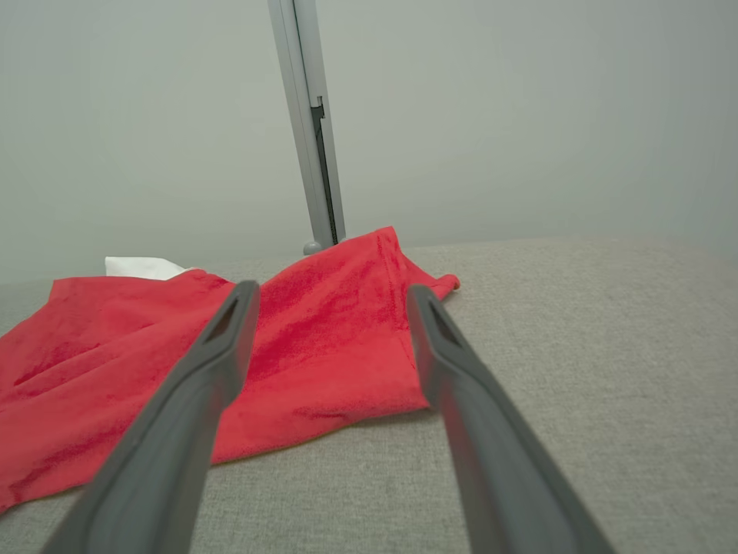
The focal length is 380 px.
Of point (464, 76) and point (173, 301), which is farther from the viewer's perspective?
point (464, 76)

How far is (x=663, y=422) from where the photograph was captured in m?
0.22

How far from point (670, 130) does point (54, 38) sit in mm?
1004

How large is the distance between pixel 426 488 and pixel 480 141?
570 millimetres

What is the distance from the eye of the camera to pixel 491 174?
0.66m

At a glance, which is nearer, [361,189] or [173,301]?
[173,301]

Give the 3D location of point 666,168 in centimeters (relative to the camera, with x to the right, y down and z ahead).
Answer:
(48.4, -17.7, 63.7)

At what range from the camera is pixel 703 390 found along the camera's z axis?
0.23 metres

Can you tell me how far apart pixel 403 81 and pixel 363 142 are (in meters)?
0.11

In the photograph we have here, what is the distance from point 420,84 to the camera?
1.939ft

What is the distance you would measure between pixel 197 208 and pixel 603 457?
718 millimetres

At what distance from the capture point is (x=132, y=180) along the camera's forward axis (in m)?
0.68

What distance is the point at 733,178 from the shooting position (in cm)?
63.7

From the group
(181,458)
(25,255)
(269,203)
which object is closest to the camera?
(181,458)

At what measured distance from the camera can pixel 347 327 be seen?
0.29 meters

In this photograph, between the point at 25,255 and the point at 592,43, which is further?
the point at 25,255

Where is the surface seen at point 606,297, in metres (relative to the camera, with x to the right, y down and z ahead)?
(0.191, 0.016, 0.317)

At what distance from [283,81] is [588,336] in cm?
55.5

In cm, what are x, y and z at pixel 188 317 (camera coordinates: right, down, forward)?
(-14.4, 3.2, 29.0)

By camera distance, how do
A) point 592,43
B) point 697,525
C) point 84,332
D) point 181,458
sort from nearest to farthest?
point 181,458
point 697,525
point 84,332
point 592,43

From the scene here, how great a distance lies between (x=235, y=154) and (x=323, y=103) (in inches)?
7.05

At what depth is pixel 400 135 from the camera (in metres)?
0.63

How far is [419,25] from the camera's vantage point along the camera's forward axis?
0.55 metres
